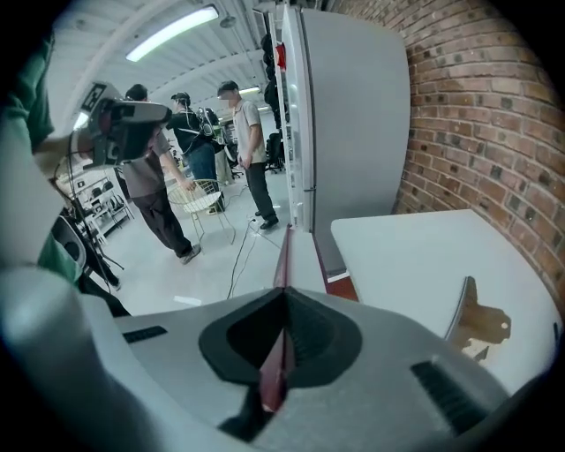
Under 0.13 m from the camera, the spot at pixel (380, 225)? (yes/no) No
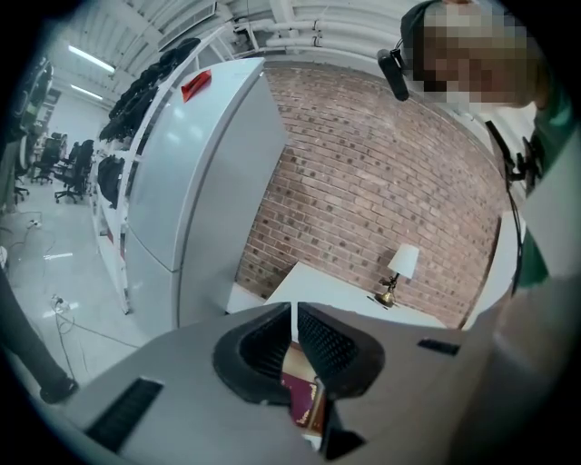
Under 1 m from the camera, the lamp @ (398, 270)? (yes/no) Yes
